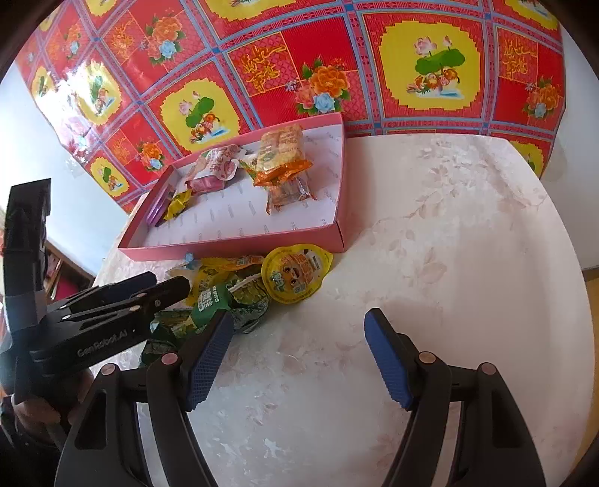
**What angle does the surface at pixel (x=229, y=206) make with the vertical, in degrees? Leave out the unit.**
88

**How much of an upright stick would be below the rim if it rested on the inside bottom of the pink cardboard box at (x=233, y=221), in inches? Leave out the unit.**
1

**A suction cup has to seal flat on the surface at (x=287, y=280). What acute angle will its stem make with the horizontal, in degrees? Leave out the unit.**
47

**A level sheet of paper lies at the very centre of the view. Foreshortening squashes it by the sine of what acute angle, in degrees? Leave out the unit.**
49

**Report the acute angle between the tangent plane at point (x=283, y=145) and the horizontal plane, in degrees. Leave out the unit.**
3

